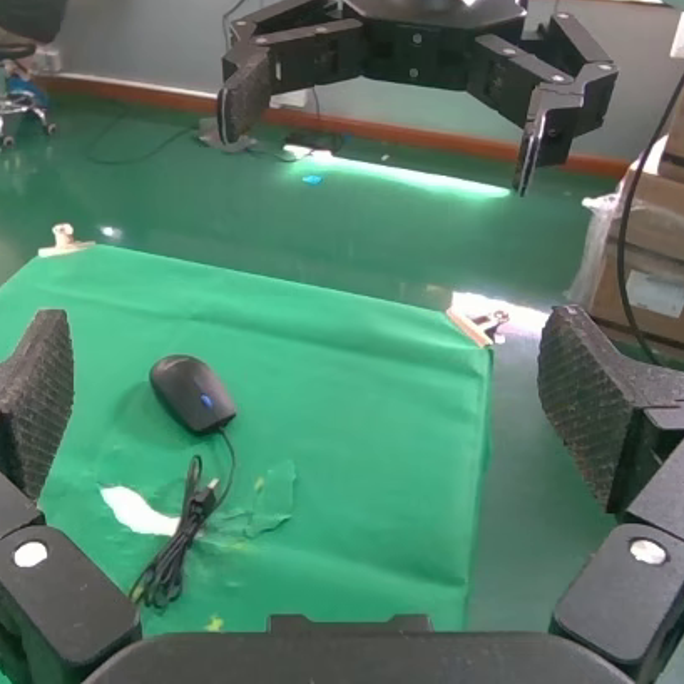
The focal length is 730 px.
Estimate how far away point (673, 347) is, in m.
1.988
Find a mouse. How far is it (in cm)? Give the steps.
Position in the image: (189, 390)
Edges: (167, 410), (216, 375)
Size in the image = sqrt((216 - 167)^2 + (410 - 375)^2) = 60 px
Real size: about 6.0 cm
Depth = focal length * real size / size in the image = 730 * 6.0 / 60 = 73.0 cm
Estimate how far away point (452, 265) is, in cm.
245.1
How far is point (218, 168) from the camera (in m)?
3.090
